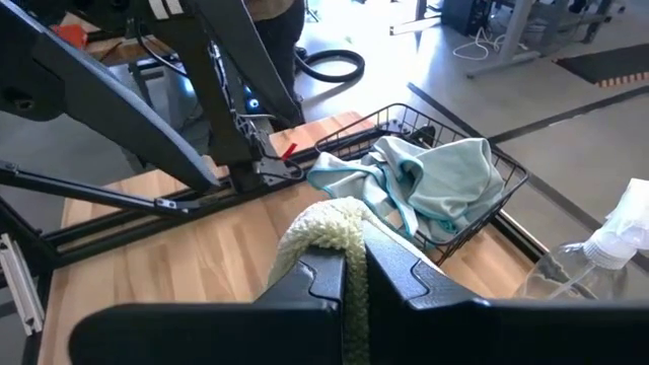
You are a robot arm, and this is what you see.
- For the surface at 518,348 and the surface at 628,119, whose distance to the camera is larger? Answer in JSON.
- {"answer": "surface at 628,119"}
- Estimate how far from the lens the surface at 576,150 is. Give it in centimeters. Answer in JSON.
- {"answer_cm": 197.2}
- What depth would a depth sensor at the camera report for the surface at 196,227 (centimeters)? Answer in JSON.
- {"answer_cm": 62.7}
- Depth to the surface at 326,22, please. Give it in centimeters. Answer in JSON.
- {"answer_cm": 356.9}
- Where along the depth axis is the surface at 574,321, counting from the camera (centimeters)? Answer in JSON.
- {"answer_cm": 3.4}
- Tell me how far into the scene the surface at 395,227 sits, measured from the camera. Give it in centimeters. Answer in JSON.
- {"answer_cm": 43.9}
